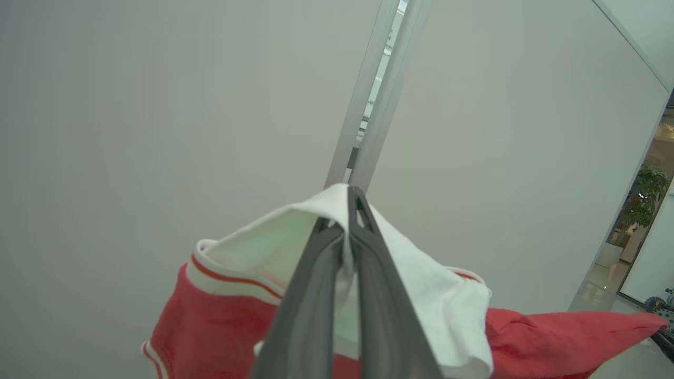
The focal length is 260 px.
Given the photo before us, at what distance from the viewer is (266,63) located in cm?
37.4

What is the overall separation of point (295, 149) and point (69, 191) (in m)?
0.310

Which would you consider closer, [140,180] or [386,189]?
[140,180]

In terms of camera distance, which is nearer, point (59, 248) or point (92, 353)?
point (59, 248)

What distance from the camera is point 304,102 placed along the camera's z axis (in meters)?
0.405

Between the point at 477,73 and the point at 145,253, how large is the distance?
0.683 m

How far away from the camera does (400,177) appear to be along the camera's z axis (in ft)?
1.624

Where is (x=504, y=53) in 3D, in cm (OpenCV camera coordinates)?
(35.7, -27.5, 53.4)

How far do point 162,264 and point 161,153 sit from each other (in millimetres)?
172

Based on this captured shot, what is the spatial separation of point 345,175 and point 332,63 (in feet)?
0.608

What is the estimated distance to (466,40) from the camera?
1.627 ft

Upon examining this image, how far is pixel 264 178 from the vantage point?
0.409 metres

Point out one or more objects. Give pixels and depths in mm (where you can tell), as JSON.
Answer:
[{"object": "garment", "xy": [220, 316]}, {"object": "potted plant", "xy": [642, 200]}, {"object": "metal post", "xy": [385, 112], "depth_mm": 468}]

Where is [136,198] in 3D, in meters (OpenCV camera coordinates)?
(-0.283, 0.024, 0.355)

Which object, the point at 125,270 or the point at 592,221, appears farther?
the point at 592,221

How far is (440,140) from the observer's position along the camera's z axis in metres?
0.516

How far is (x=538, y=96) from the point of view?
1.960 ft

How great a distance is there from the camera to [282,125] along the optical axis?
401mm
